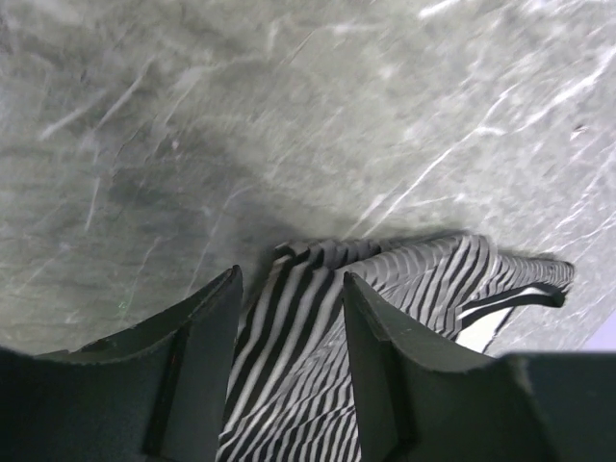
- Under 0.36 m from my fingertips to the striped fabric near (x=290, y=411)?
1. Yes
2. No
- 1
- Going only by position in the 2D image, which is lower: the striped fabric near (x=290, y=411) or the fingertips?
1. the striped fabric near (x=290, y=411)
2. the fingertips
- 1
